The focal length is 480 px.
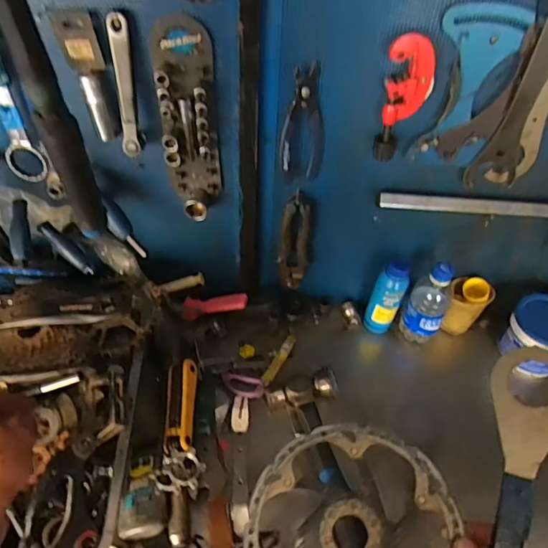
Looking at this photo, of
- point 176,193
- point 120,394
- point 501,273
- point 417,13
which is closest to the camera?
point 417,13

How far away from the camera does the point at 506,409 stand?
1.517 ft

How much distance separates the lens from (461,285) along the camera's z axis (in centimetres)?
79.5

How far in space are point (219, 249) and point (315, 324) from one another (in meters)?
0.218

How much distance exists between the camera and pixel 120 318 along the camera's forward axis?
0.677m

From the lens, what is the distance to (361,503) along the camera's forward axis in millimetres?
451

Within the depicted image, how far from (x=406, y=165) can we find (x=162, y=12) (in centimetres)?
35.0

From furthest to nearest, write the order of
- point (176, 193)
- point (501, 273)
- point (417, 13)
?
point (501, 273), point (176, 193), point (417, 13)

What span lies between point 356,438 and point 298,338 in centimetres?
34.3

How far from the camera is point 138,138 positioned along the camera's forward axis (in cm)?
60.2

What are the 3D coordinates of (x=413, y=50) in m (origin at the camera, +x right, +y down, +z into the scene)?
(0.154, -0.247, 0.528)

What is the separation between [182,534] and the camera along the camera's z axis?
1.910 feet

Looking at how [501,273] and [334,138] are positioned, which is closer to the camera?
[334,138]

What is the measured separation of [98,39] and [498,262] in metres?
0.660

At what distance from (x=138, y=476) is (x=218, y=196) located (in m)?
0.392

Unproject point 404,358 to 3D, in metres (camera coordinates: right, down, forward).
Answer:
(0.228, 0.148, 0.833)

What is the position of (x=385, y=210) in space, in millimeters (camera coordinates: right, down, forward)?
(164, -93, 703)

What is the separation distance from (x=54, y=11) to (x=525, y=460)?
663mm

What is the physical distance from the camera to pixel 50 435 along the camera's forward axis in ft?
1.837

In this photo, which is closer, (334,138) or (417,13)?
(417,13)

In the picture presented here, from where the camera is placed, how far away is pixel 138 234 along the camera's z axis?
30.02 inches

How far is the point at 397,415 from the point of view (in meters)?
0.735

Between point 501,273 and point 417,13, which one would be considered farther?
point 501,273
